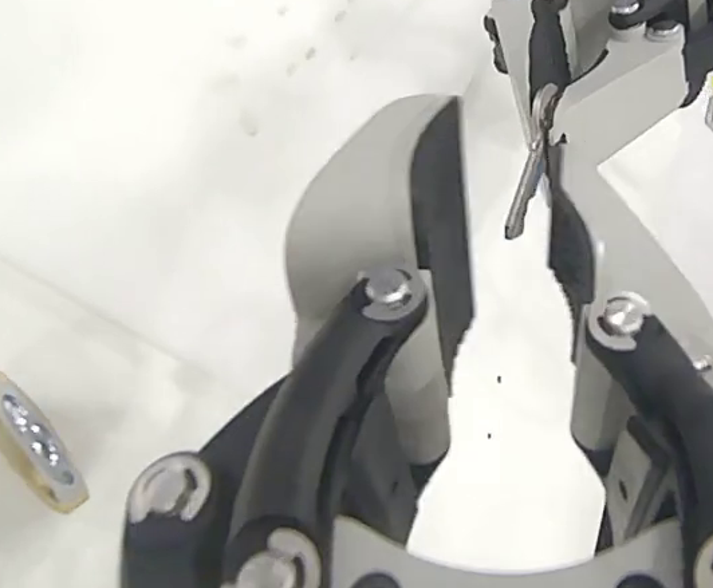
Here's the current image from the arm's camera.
Operator: Depth of the spot at (579, 10) from the viewer?
Robot: 18.0 centimeters
Operator: Tell me the distance from the viewpoint to the spot at (626, 244).
Robot: 9.8 centimeters
Operator: Distance between the spot at (162, 23) and the spot at (626, 244) please
Robot: 24.6 centimeters
Operator: Along the viewing direction, how far away is the spot at (401, 555)?
Robot: 7.1 centimeters
Operator: Please tell me the depth of the spot at (162, 23) as seen from the camera.
Robot: 28.0 centimeters
Operator: Let me know the depth of the spot at (20, 244).
Robot: 24.8 centimeters
Operator: Is the spot at (283, 87) out past 44 centimeters from the camera? Yes or no?
Robot: no
